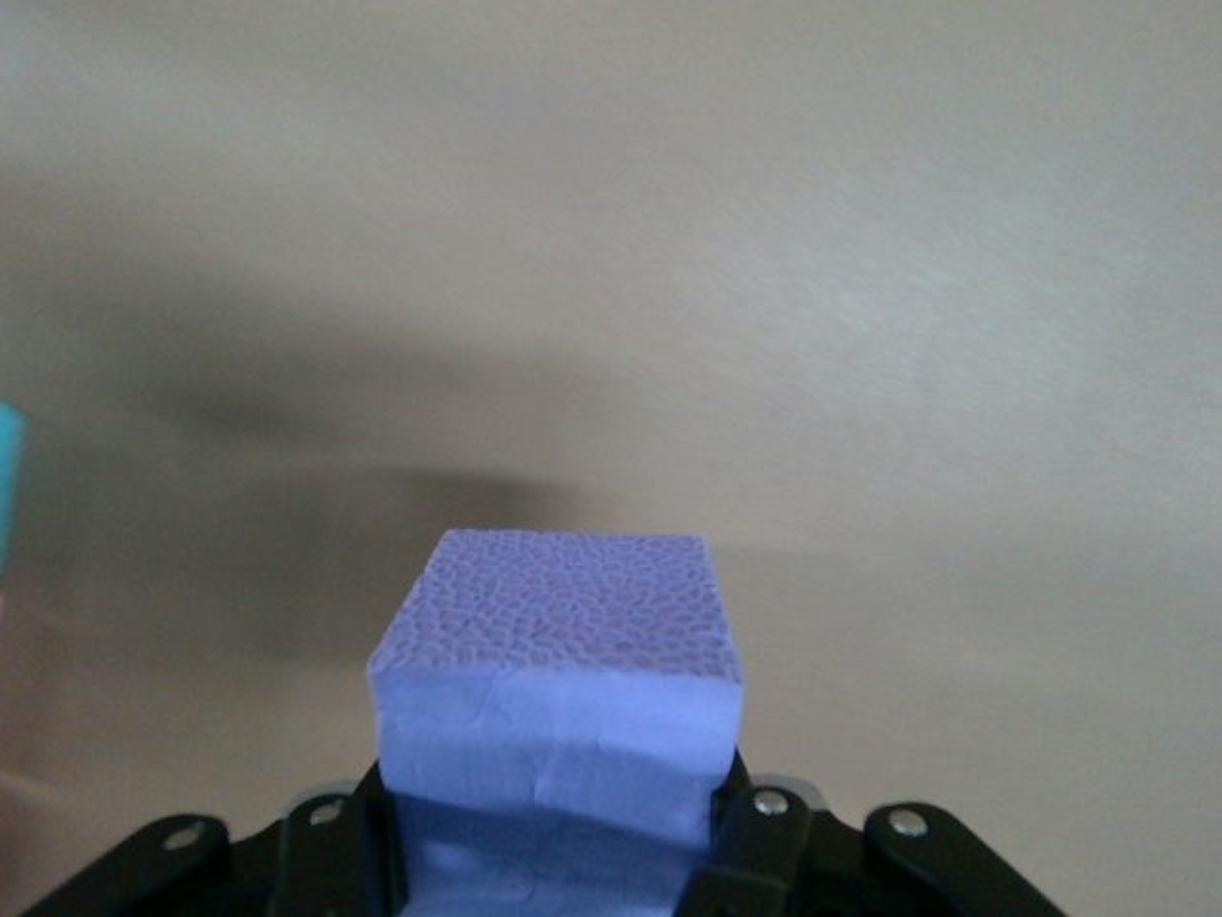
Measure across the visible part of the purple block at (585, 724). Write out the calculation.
Physical size ≈ 5.3 cm
Opposite edges: (379, 724), (737, 724)
Size in pixels = 737 - 379 = 358 px
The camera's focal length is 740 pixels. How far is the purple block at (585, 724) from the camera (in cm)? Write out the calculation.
Depth = focal length · physical size / size in pixels = 740 · 5.3 / 358 = 11.0 cm
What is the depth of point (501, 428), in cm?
24.7
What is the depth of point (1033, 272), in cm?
23.8
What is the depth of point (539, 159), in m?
0.232
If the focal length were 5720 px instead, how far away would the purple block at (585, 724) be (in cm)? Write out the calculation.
Depth = focal length · physical size / size in pixels = 5720 · 5.3 / 358 = 84.7 cm
